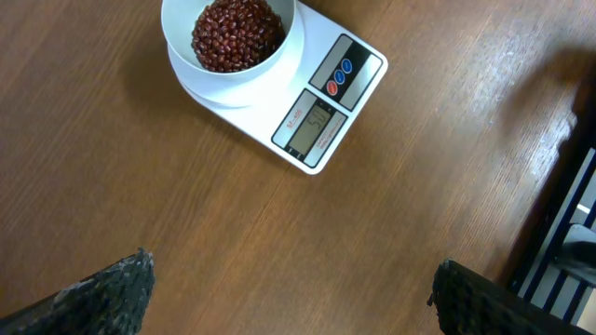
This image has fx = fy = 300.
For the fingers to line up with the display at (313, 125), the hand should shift 16 mm right.
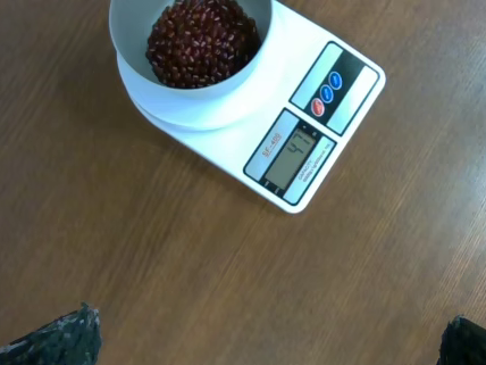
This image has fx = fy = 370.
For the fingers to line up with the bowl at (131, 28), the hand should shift 112 mm left.
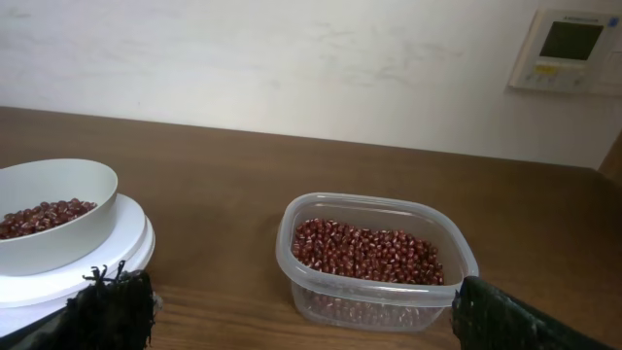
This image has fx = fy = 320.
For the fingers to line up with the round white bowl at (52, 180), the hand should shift 249 mm left.
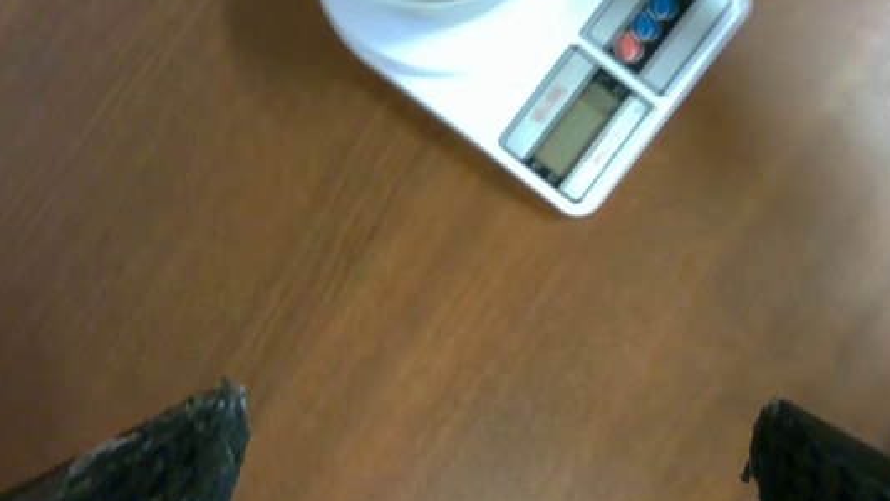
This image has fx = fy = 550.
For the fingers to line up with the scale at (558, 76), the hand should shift 27 mm right.
